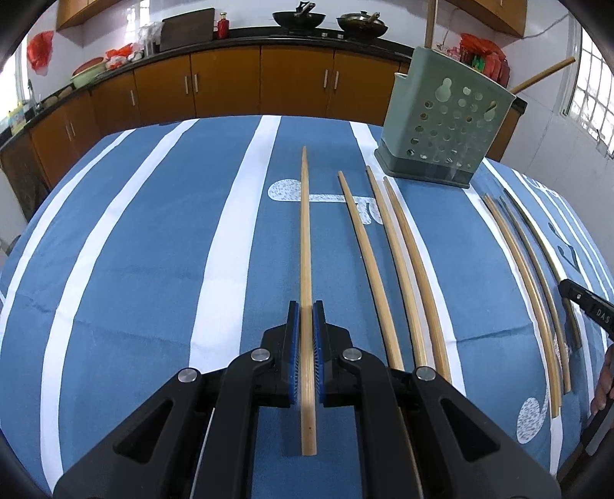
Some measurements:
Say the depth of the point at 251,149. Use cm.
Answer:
24.3
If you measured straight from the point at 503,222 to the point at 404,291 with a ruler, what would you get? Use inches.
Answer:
7.4
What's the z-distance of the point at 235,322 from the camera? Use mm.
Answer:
123
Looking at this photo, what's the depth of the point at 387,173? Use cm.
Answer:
23.5
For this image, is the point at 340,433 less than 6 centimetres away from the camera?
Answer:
no
